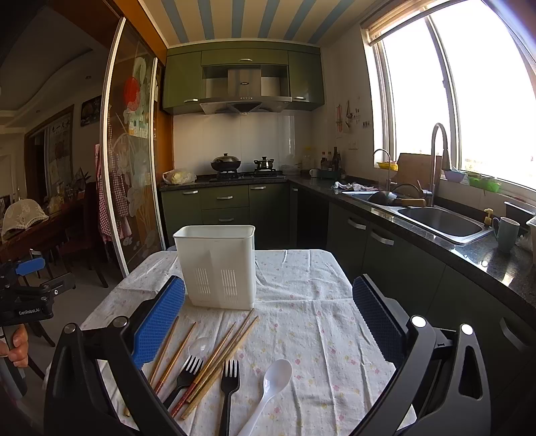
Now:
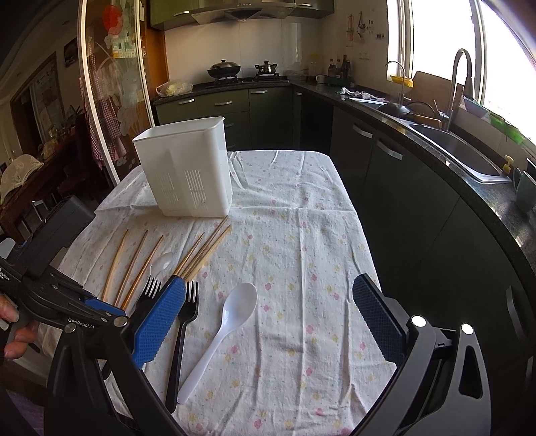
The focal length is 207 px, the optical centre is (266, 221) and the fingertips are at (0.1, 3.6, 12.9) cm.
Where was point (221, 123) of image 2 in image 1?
[253, 232]
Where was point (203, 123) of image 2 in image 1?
[236, 230]
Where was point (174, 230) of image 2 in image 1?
[205, 318]
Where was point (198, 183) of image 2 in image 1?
[232, 281]
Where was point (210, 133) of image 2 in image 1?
[247, 241]
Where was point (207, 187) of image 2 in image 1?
[240, 285]
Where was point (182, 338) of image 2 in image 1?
[229, 405]
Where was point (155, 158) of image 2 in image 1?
[195, 256]
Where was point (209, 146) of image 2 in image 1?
[246, 252]
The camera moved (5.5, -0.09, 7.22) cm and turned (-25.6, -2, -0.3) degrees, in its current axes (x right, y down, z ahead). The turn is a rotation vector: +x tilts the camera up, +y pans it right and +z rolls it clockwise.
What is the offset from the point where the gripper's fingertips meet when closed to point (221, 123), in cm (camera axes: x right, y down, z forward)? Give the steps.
In image 1: (253, 232)
Lens distortion: too large to triangulate
Depth by eye ≈ 26.8 cm
Right of the camera ≈ -6.4 cm
Down from the camera ≈ -14.0 cm
From the fingertips = (right, down, depth) − fingertips = (-6.4, -14.0, 26.8) − (0.1, 3.6, 12.9) = (-6.5, -17.6, 13.9) cm
If I closed now, would that point be between the fingertips? no
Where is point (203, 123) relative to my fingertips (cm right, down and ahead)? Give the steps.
In image 1: (236, 230)
Lens distortion: too large to triangulate
Depth by eye ≈ 28.9 cm
Right of the camera ≈ -9.9 cm
Down from the camera ≈ -15.4 cm
From the fingertips = (right, down, depth) − fingertips = (-9.9, -15.4, 28.9) − (0.1, 3.6, 12.9) = (-10.0, -19.0, 16.0) cm
If I closed now, would that point be between the fingertips? no
